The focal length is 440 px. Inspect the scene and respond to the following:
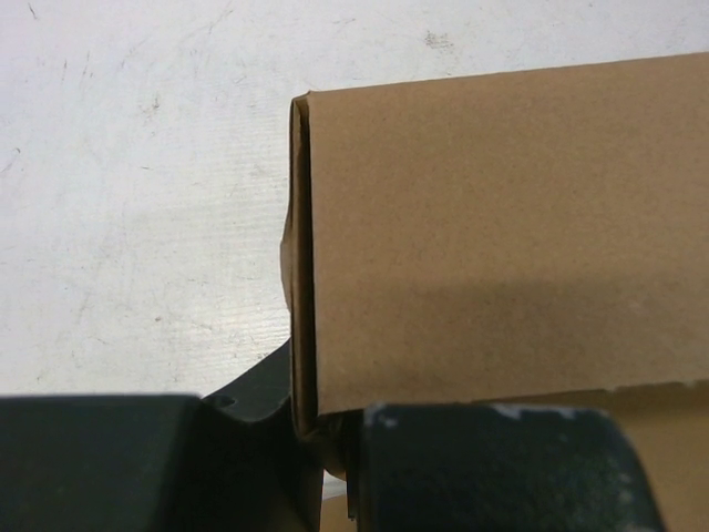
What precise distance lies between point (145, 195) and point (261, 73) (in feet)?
0.366

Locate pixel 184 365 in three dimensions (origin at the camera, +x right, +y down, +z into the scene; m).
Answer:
(-0.094, 0.053, 0.244)

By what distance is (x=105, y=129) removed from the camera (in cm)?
28.7

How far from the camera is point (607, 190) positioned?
80 millimetres

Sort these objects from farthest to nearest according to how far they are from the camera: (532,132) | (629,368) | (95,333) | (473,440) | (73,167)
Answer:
(73,167) > (95,333) > (532,132) > (629,368) > (473,440)

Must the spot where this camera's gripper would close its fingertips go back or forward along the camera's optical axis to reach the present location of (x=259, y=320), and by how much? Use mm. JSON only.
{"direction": "forward", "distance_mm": 98}

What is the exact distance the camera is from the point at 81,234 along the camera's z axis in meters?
0.268

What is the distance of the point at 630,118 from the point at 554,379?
0.188 ft

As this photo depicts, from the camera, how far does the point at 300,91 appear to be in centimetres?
28.6

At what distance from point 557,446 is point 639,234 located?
0.061 meters

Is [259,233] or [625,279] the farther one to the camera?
[259,233]

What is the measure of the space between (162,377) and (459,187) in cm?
21.7

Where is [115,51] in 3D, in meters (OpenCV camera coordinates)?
(-0.167, -0.155, 0.304)

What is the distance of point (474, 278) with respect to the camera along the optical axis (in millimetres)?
76

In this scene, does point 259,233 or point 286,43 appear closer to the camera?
point 259,233

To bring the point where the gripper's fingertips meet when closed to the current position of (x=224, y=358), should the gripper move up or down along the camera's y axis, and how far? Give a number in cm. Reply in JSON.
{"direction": "down", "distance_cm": 3.2}

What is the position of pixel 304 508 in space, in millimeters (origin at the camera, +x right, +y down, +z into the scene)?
(-8, 41, 74)

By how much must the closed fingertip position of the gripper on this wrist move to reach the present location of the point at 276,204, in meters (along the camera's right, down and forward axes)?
(-0.041, -0.058, 0.117)

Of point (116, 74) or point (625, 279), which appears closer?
point (625, 279)

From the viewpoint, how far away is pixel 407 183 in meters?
0.084

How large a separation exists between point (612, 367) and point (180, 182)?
10.43 inches

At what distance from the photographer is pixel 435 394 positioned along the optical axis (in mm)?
69

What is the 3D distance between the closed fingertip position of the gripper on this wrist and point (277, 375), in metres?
0.062

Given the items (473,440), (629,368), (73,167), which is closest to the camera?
(473,440)

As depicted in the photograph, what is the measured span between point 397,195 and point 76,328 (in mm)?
245

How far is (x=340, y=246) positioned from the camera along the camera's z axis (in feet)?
0.265

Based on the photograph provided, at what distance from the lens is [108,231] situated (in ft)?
0.879
